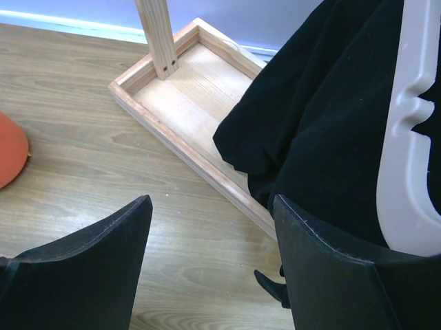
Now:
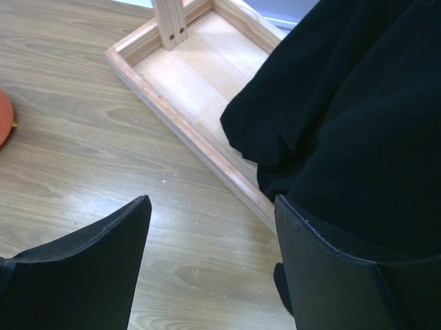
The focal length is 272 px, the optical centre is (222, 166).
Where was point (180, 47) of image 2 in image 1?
[172, 76]
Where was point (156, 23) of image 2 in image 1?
[151, 58]
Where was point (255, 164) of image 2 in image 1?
[246, 174]
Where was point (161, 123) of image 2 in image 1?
[161, 144]
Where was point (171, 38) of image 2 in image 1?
[164, 69]
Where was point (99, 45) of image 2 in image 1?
[100, 78]
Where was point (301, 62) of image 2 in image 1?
[277, 88]
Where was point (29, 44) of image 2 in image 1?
[37, 81]
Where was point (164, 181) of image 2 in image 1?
[167, 194]
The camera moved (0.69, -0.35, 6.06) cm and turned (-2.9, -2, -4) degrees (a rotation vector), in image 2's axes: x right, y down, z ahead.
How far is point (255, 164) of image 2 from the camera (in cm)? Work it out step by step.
Match in image 1: (246, 174)
Lens distortion: small
Without the rotation = (246, 174) rotated by (2.9, 2, 4) degrees = (255, 162)
Shift in y = 162 - 164 = -2 px, too small to triangulate
Depth by eye ≈ 41.3 cm
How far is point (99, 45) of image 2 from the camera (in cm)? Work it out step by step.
Match in image 1: (100, 78)
Lens distortion: small
Without the rotation = (100, 78) rotated by (2.9, 2, 4) degrees = (116, 56)
Shift in x = 116 - 99 = 17 px
Pixels from centre = 116 - 222 = -106 px
Depth = (focal length × move right - pixels from centre × move ahead) / shift = (272 × 0.69 - (-106) × 6.06) / 17 = (187.68 - (-642.36)) / 17 = 830.04 / 17 = 48.8 cm
